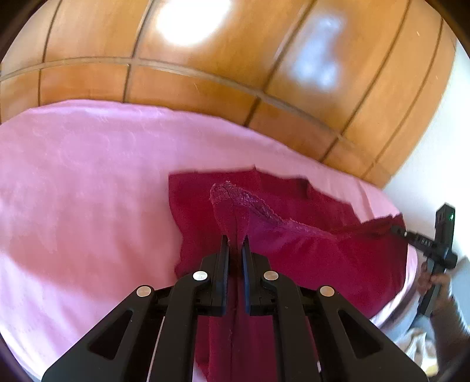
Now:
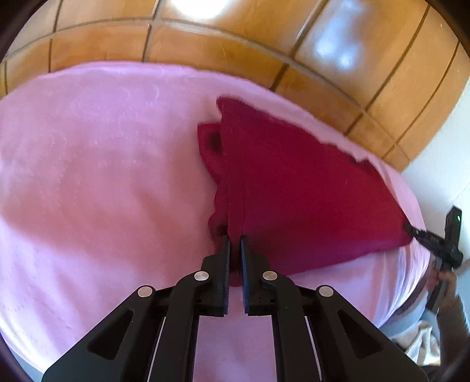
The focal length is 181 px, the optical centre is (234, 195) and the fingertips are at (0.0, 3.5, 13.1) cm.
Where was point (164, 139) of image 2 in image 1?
[139, 191]
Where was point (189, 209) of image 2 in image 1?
[160, 258]
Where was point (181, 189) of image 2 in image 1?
[154, 239]
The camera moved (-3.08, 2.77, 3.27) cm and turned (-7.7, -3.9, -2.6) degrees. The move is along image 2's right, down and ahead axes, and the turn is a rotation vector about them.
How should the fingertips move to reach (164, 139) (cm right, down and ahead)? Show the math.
Match in image 1: (139, 191)
Lens distortion: too large to triangulate
Depth by eye ≈ 20.5 cm
Right of the camera ≈ -8.7 cm
Down from the camera ≈ -7.0 cm
From the fingertips = (right, down, depth) − fingertips = (-8.7, -7.0, 20.5) − (0.0, 3.5, 13.1) = (-8.7, -10.5, 7.4) cm
Between the fingers? no
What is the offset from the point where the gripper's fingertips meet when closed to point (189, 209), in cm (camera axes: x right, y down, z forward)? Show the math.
Match in image 1: (160, 258)
Lens distortion: too large to triangulate
Depth by eye ≈ 16.5 cm
Right of the camera ≈ -4.2 cm
Down from the camera ≈ 1.4 cm
From the fingertips = (right, down, depth) − fingertips = (-4.2, 1.4, 16.5) − (0.0, 3.5, 13.1) = (-4.2, -2.1, 3.4) cm
Between the fingers? no
